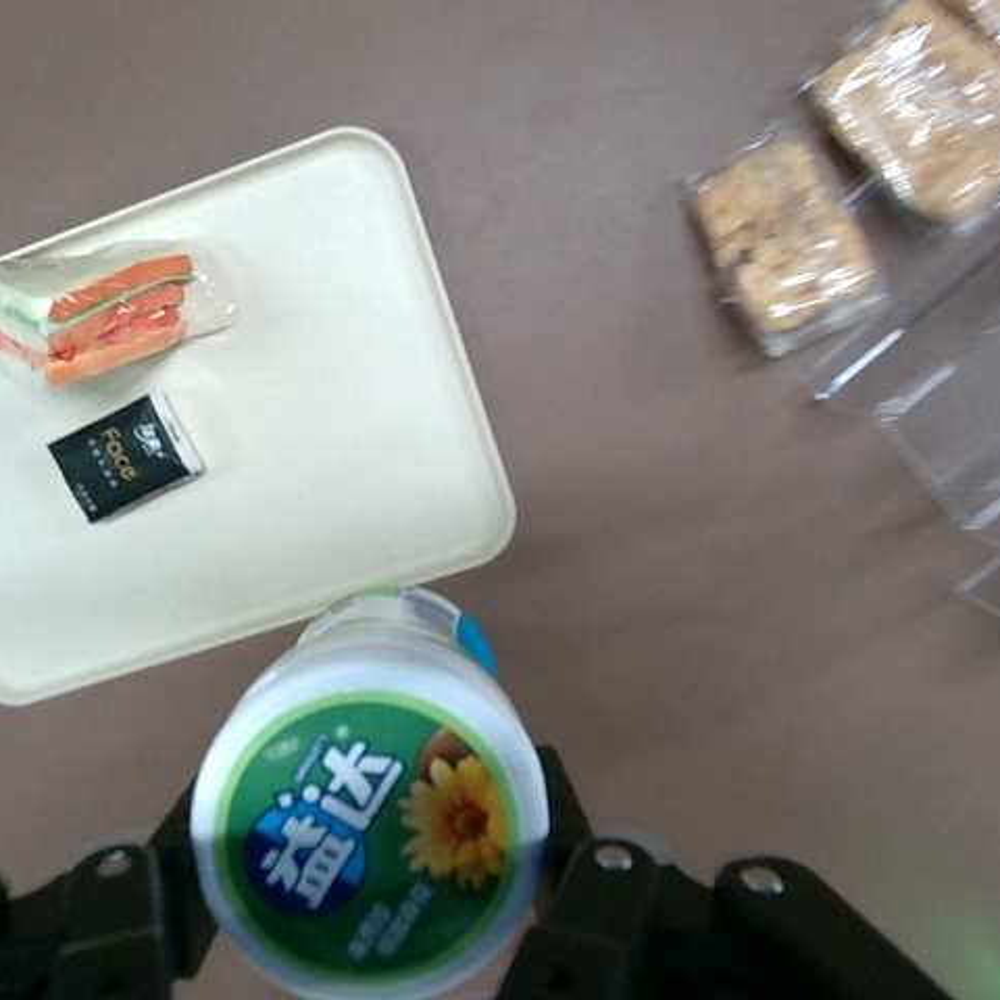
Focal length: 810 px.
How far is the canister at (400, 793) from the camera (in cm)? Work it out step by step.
True span ~ 5.4 cm
Edge pixels: (208, 904), (522, 724)
Apparent span = sqrt((522 - 208)**2 + (904 - 724)**2) = 362 px
Depth = focal length * true span / apparent span = 810 * 5.4 / 362 = 12.1 cm
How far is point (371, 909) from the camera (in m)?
0.12
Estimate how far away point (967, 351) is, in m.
0.46
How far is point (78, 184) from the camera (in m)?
0.47
